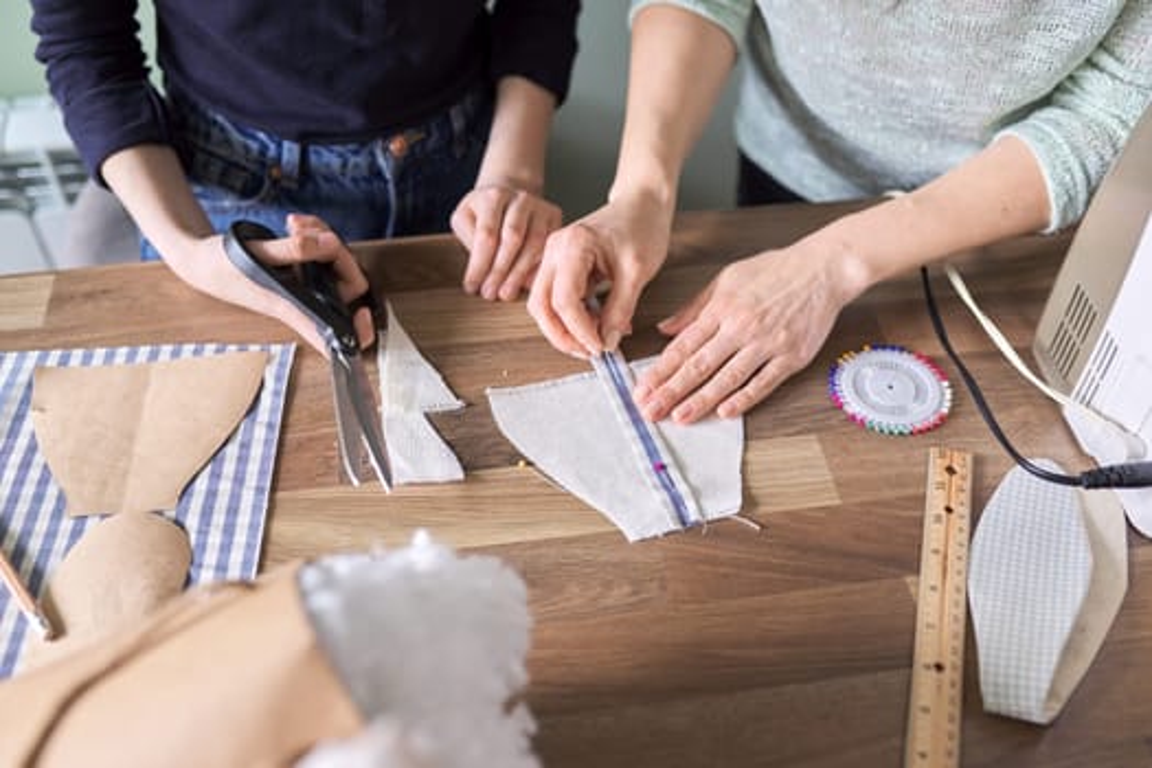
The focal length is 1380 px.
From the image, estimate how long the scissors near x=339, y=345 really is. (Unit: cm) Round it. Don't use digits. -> Twenty-two centimetres.
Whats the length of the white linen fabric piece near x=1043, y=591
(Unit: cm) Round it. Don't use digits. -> Seventeen centimetres.
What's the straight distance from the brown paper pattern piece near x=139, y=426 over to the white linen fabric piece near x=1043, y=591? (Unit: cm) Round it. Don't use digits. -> Sixty-four centimetres.
